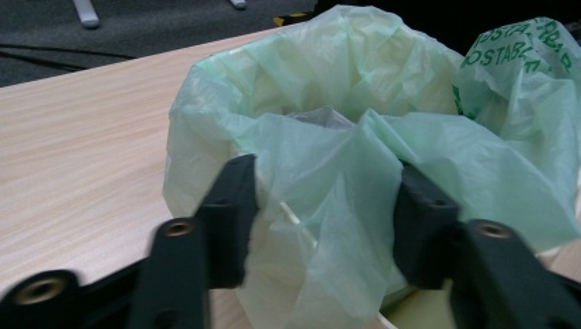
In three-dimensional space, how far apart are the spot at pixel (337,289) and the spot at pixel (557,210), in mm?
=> Approximately 71 mm.
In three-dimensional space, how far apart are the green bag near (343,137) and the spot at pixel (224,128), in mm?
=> Approximately 40 mm.
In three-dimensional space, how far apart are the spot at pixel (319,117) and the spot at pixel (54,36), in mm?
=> Approximately 1538 mm.
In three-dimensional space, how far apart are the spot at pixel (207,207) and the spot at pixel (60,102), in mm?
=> Approximately 313 mm.
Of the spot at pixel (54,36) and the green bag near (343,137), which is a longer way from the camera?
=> The spot at pixel (54,36).
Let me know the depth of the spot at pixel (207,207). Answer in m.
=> Approximately 0.071 m.
